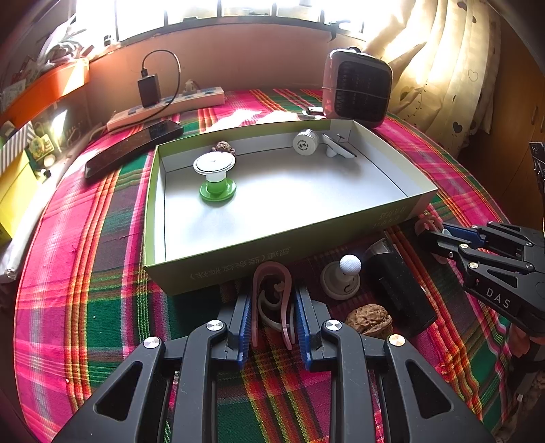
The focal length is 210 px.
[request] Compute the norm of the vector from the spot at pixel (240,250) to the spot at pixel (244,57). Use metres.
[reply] Roughly 0.543 m.
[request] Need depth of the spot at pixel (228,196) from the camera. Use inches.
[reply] Roughly 6.8 in.
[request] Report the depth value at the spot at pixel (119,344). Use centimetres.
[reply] Roughly 9.5 cm.
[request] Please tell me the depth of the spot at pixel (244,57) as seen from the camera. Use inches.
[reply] Roughly 15.6 in.
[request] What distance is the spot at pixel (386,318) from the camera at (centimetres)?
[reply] Roughly 9.8 cm.
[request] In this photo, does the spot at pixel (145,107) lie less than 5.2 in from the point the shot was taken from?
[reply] No.
